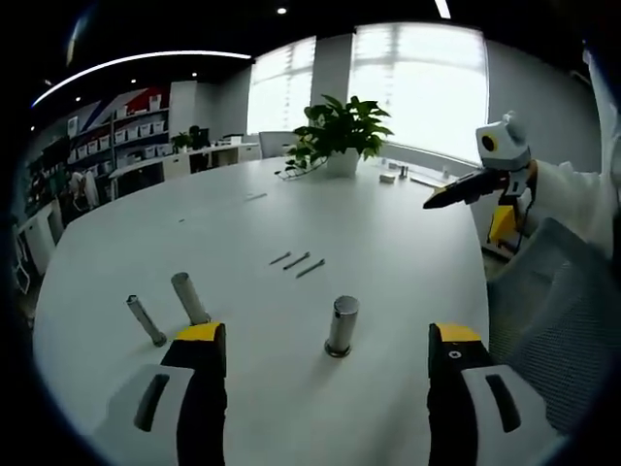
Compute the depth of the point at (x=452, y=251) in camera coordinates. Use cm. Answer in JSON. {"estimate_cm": 35.2}
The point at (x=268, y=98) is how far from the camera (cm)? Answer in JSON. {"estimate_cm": 307.4}
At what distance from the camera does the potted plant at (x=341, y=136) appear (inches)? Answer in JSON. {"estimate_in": 29.3}
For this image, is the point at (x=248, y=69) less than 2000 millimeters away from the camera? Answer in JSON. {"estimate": false}
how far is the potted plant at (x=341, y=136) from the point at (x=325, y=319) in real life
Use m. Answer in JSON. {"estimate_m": 0.729}
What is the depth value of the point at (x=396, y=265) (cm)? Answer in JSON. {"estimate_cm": 30.6}
